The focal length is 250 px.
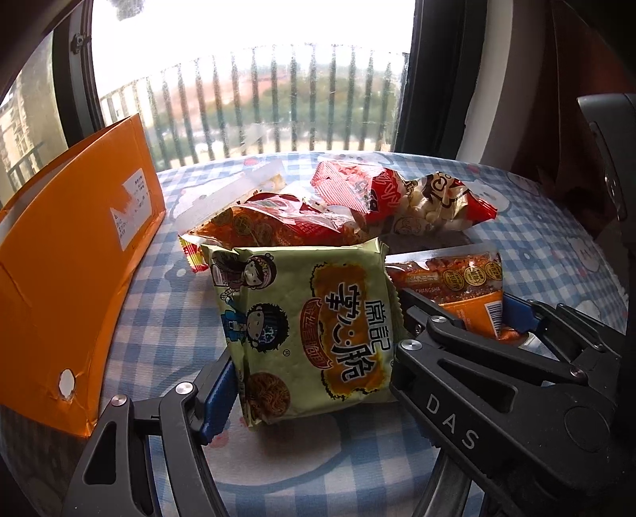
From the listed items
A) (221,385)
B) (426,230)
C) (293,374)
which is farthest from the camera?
(426,230)

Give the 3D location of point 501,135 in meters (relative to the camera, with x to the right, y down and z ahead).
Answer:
(0.349, -0.274, 0.316)

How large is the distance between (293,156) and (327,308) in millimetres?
258

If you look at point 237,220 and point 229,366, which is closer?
point 229,366

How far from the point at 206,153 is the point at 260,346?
543mm

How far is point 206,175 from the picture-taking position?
0.267m

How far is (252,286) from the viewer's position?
0.346 feet

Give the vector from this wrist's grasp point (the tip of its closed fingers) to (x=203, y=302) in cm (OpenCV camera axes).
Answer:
(-8.0, -1.8, 2.3)

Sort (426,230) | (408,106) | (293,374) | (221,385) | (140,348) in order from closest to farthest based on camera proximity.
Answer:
(221,385) < (293,374) < (140,348) < (426,230) < (408,106)

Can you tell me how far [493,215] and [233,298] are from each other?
0.186m

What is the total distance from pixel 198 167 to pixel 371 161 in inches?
9.34

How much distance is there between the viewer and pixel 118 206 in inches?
5.17

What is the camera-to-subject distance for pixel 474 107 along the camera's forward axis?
1.083 feet

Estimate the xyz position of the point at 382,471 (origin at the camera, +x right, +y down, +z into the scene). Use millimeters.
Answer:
(31, 98, 92)

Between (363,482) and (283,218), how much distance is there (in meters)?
0.156

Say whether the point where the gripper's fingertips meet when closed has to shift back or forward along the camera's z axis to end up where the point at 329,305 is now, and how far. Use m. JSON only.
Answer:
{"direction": "back", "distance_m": 0.019}

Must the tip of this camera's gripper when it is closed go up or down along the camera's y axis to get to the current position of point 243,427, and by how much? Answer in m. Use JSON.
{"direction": "down", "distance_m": 0.043}

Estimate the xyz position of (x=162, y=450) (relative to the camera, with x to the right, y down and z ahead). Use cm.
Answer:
(-8.9, 9.7, 8.9)

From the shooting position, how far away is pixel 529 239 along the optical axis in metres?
0.216

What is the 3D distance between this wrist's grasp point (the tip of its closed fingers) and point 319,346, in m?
0.025

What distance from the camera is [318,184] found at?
0.176 metres

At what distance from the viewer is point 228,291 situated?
104mm

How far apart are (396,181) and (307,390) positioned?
150mm

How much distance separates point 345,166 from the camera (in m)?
0.191

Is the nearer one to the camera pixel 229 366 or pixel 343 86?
pixel 229 366

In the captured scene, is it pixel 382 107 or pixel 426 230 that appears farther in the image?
pixel 382 107

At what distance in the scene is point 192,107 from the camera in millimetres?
373
